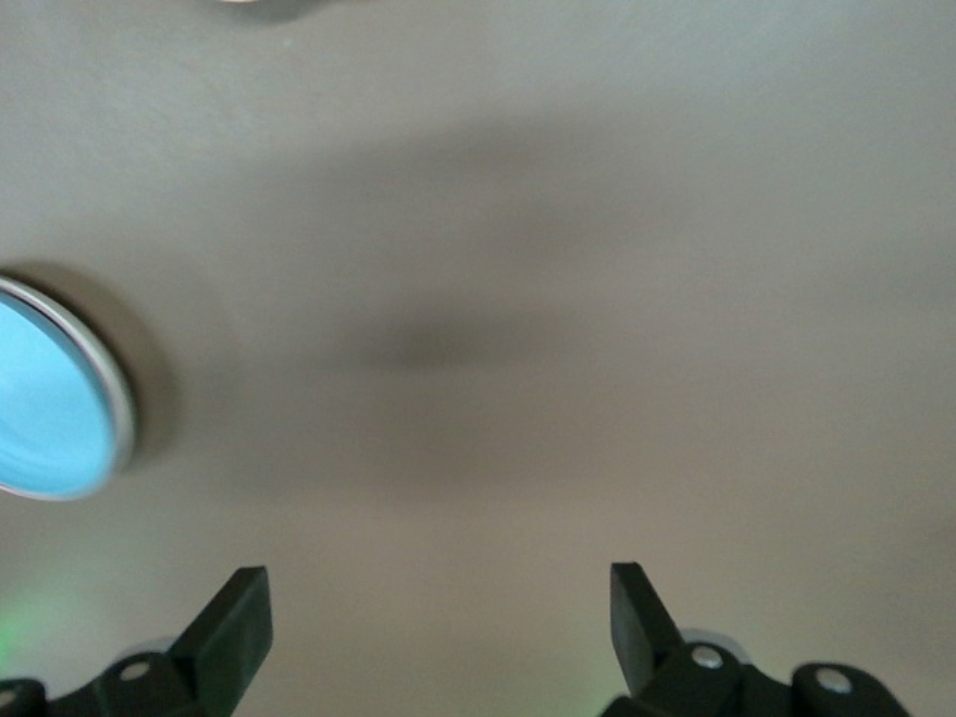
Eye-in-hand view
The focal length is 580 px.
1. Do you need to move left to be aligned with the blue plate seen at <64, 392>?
yes
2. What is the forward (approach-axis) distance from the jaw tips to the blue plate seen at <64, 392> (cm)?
29.4 cm
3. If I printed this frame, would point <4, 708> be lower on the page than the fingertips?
yes
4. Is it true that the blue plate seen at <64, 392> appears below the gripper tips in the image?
no
